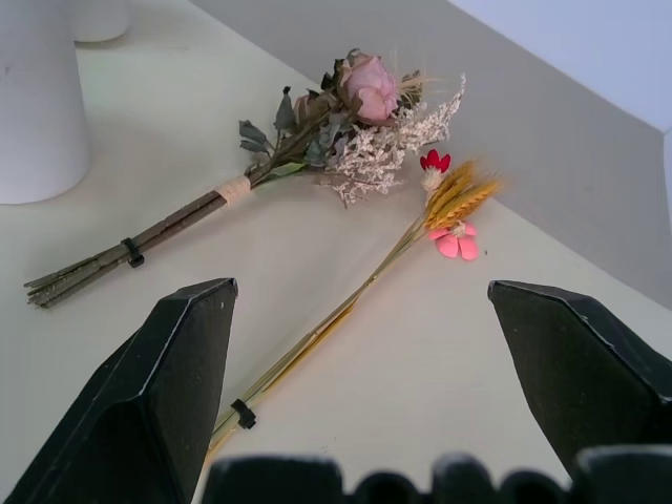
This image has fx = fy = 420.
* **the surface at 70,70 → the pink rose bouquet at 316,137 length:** 6.1 inches.
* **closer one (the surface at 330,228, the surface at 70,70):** The surface at 70,70.
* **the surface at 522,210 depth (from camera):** 16.8 inches.
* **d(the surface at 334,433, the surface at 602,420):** 7.2 inches.
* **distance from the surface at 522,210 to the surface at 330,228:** 9.1 inches.
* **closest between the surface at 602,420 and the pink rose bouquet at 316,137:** The surface at 602,420.
